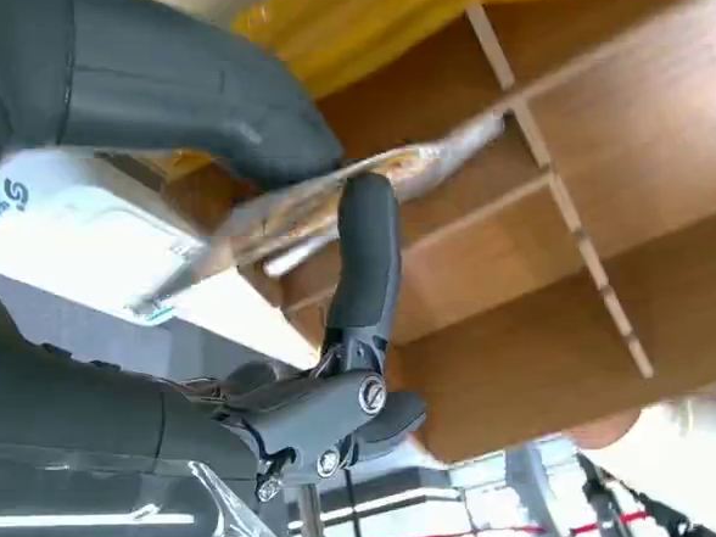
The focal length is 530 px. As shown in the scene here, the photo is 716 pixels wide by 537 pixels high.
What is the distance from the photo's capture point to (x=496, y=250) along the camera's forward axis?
0.227 metres

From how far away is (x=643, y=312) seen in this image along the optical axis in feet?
0.717

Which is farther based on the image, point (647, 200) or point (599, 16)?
point (647, 200)

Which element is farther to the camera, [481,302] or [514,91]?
[481,302]

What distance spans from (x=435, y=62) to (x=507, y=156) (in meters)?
0.035

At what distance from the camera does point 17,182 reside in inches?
7.42

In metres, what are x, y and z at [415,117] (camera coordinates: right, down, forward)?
(0.016, -0.043, 0.154)

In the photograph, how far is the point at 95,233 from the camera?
217 millimetres

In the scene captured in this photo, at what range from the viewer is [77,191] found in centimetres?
19.7

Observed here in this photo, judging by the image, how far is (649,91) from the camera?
187mm

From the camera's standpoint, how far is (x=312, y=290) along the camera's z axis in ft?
0.594

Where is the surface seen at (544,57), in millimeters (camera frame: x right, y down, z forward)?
(47, -54, 139)

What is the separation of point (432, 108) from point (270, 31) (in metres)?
0.054

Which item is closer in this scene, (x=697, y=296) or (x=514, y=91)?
(x=514, y=91)

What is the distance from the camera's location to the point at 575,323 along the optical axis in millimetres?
229

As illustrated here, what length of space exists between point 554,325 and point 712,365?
5.7cm

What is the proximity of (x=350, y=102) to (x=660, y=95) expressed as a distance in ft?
0.354
